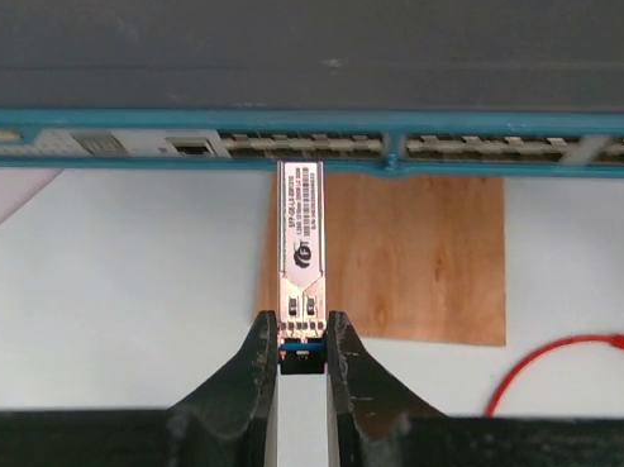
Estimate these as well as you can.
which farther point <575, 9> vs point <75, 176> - point <75, 176>
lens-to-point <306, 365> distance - 13.2 cm
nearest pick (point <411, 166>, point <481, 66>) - point <481, 66>
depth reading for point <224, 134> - 18.2 cm
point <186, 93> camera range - 16.9 cm
